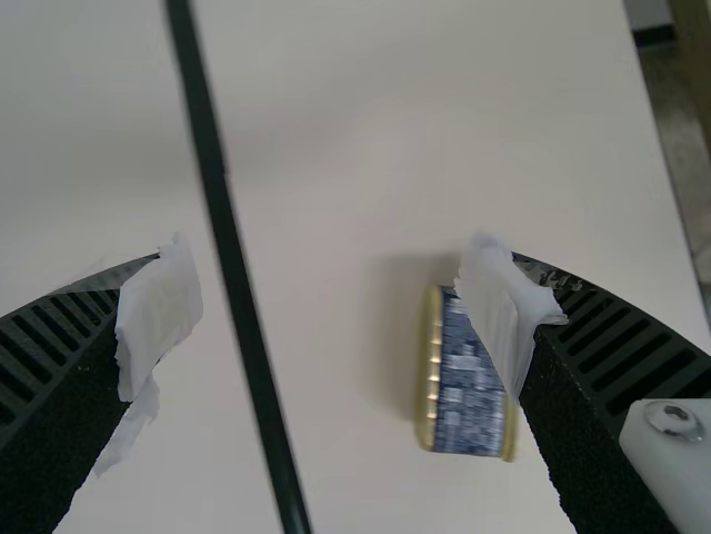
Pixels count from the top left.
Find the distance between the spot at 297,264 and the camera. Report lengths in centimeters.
28.5 centimeters
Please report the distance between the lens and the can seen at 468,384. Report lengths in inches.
9.7 inches
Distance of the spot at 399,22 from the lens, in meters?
0.304 meters
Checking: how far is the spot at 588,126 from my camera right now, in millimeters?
308 millimeters
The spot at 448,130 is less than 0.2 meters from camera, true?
No
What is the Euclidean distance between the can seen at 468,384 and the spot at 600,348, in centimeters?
18.2 centimeters
